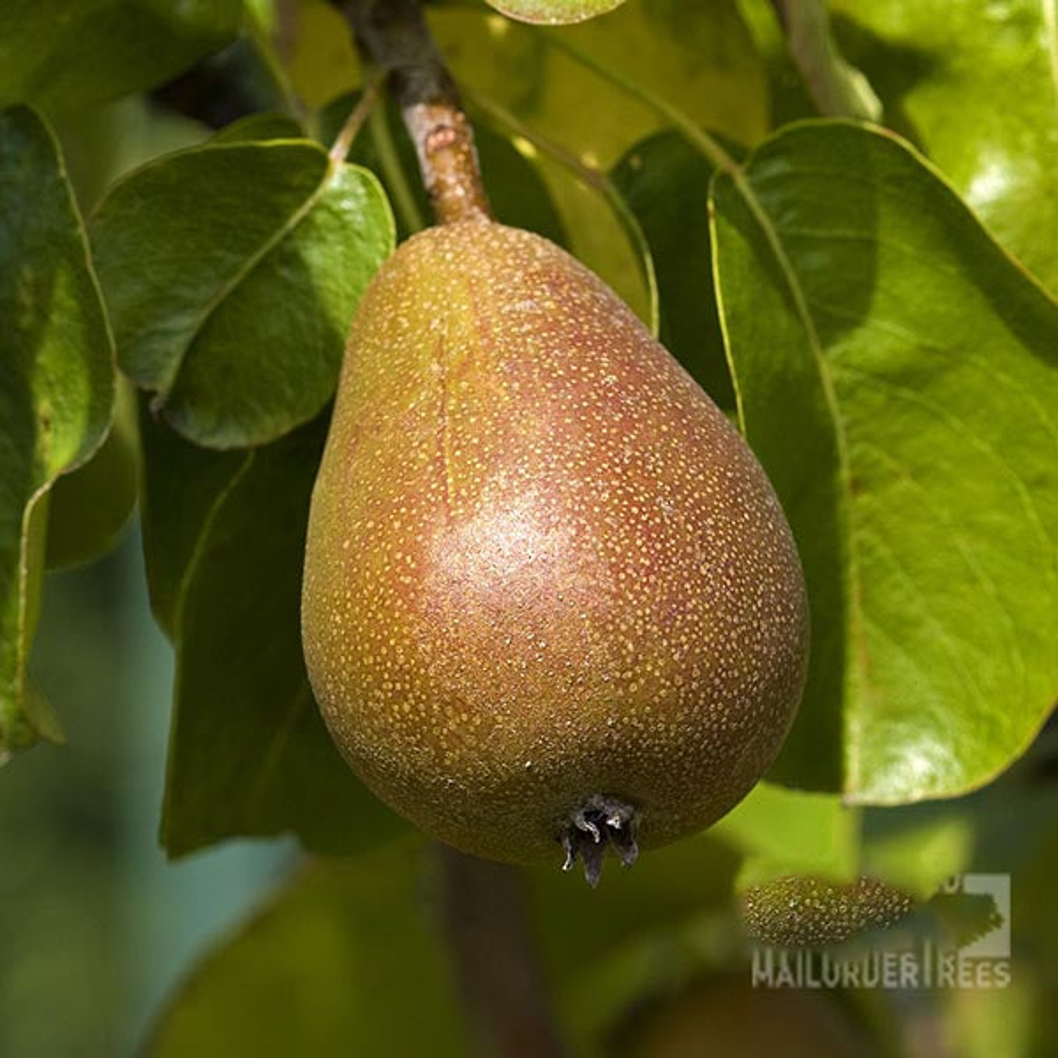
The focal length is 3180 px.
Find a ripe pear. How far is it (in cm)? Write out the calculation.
Position in the image: (540, 563)
Opposite edges: (439, 230), (630, 859)
Apparent span = sqrt((630 - 439)^2 + (859 - 230)^2) = 657 px
True span ≈ 7.9 cm
Distance = focal length * true span / apparent span = 3180 * 7.9 / 657 = 38.2 cm
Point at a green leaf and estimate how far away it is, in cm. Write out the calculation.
Position in the image: (244, 649)
Opposite edges: (212, 452), (272, 833)
Apparent span = sqrt((272 - 212)^2 + (833 - 452)^2) = 386 px
True span ≈ 5.5 cm
Distance = focal length * true span / apparent span = 3180 * 5.5 / 386 = 45.3 cm
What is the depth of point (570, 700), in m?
0.373
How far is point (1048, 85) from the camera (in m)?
0.470
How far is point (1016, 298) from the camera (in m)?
0.441
